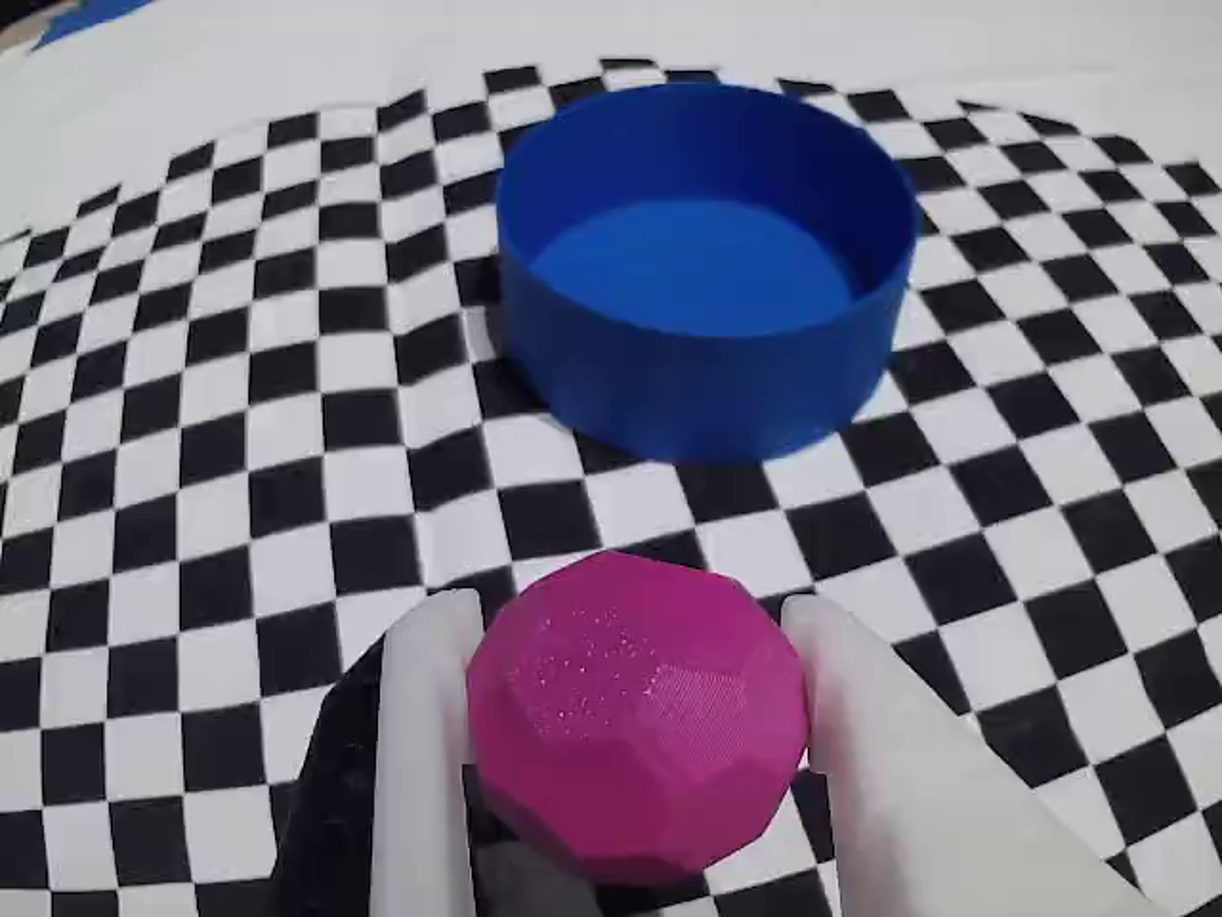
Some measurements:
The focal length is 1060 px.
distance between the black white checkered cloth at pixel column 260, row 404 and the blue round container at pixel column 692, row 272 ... 5 inches
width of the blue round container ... 4 inches
